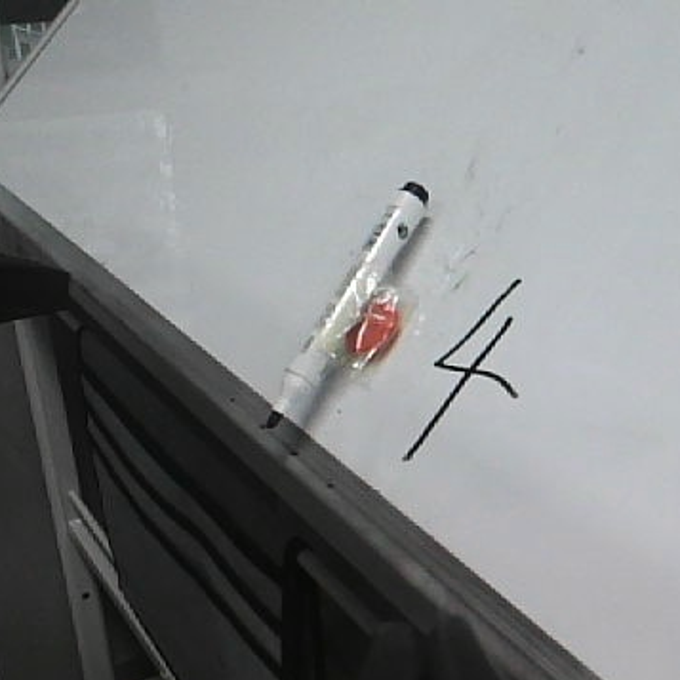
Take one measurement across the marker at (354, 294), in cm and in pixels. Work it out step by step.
Physical size ≈ 12.1 cm
Edge pixels: (283, 416), (419, 185)
Size in pixels = √((419 - 283)² + (416 - 185)²) = 268 px
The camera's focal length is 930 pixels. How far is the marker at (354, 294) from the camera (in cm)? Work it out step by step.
Distance from the camera = focal length · physical size / size in pixels = 930 · 12.1 / 268 = 42.0 cm
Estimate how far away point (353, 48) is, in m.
0.542
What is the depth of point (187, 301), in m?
0.529
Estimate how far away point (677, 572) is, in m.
0.289
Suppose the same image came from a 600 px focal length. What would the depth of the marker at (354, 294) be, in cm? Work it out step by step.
Distance from the camera = focal length · physical size / size in pixels = 600 · 12.1 / 268 = 27.1 cm
